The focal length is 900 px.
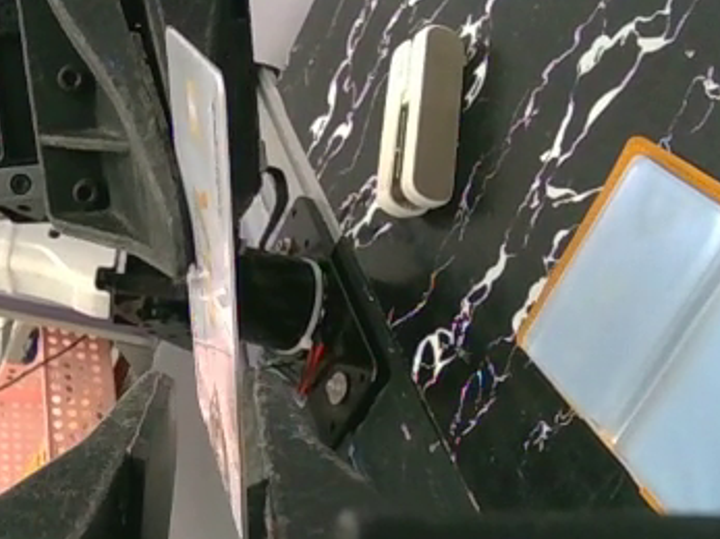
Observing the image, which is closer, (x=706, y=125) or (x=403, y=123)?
(x=706, y=125)

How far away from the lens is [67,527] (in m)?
0.08

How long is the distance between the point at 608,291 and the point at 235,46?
19.0 cm

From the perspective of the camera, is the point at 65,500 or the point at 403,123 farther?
the point at 403,123

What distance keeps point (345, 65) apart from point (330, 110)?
0.113 feet

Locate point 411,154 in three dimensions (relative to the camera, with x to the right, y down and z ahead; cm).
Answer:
(2.6, -6.1, 48.9)

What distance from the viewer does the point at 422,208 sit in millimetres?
504

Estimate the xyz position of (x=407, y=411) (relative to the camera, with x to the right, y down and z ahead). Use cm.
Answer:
(2.4, 7.6, 49.0)

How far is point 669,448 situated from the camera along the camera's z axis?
0.32 metres

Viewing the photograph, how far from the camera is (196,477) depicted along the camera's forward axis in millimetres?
734

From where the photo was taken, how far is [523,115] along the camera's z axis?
1.505ft

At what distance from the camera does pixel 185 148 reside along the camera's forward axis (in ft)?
0.57

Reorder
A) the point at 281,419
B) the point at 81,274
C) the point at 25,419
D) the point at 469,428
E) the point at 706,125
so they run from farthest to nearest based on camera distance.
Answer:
the point at 25,419 > the point at 81,274 > the point at 469,428 > the point at 706,125 > the point at 281,419

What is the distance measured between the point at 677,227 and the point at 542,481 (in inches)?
4.71

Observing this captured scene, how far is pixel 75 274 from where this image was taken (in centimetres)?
49.8

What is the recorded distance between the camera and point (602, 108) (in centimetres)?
41.1

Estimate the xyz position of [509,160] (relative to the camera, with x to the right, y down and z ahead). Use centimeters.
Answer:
(7.2, -5.4, 46.1)

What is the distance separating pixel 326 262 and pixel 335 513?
51.7 cm

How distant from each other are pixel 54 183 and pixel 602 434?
0.23 metres

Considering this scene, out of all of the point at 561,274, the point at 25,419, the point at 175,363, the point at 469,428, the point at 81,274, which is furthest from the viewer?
the point at 25,419

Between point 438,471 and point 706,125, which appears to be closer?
point 706,125

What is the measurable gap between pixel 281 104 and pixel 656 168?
450 mm

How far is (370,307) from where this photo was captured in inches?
21.63
